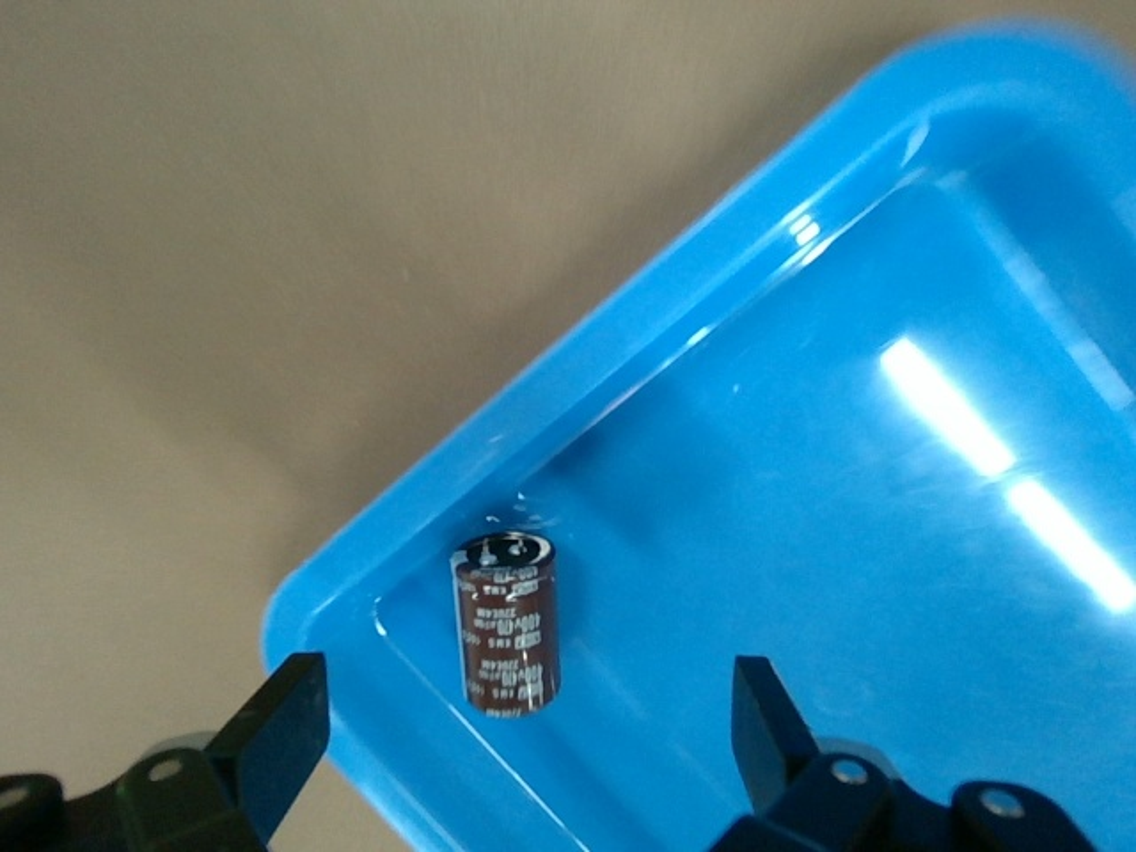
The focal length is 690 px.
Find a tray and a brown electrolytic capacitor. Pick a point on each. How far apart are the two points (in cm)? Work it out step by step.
Tray: at (852, 533), depth ≈ 18.9 cm
Brown electrolytic capacitor: at (506, 622), depth ≈ 17.8 cm
Offset in the image plane ≈ 9.7 cm
Depth offset = 18.9 - 17.8 = 1.1 cm
Total distance = √(offset in the image plane² + depth offset²) = √(9.7² + 1.1²) = 9.8 cm
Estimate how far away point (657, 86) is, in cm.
17.2
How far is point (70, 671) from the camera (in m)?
0.26
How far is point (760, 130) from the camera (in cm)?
17.0
